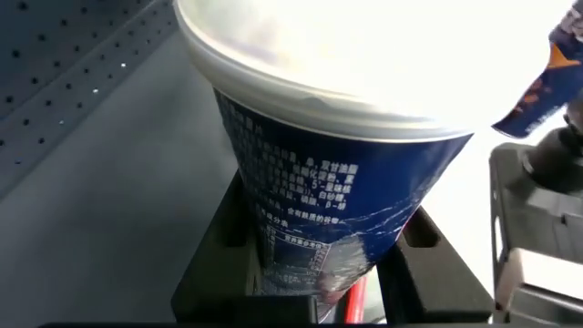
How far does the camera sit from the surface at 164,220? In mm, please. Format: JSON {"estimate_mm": 249}
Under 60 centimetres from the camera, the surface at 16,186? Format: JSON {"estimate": true}
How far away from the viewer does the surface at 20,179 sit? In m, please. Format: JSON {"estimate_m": 0.254}
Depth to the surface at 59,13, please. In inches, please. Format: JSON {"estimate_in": 10.0}
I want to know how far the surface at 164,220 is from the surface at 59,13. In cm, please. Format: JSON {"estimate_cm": 19.9}
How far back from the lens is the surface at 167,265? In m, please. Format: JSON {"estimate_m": 0.228}
